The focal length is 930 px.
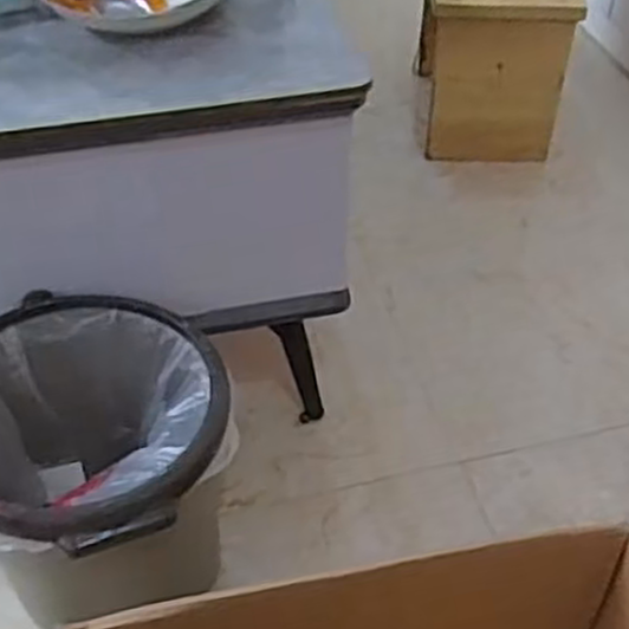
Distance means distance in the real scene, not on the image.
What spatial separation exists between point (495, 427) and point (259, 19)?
54.4 centimetres

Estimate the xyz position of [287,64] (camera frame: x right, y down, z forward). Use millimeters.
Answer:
(-24, -229, 888)

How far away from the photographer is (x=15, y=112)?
0.823 metres

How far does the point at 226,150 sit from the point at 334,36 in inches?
7.88

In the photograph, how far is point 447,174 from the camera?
5.274ft

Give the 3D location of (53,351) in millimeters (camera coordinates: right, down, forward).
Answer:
(-253, 38, 906)

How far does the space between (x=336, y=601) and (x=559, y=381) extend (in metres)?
0.415

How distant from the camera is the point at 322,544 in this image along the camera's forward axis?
103.5 centimetres

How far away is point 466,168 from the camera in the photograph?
1.610m

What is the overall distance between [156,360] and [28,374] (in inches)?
4.85

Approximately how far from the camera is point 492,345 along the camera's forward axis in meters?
1.227

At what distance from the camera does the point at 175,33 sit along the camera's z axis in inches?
36.57

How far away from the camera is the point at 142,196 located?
1.072 meters

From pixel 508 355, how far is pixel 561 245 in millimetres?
307

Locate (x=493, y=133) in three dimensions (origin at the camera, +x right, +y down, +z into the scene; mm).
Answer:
(285, -285, 1510)

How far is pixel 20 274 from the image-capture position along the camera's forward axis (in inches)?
41.08

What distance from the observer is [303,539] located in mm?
1037

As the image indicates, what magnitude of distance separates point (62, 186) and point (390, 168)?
0.736m
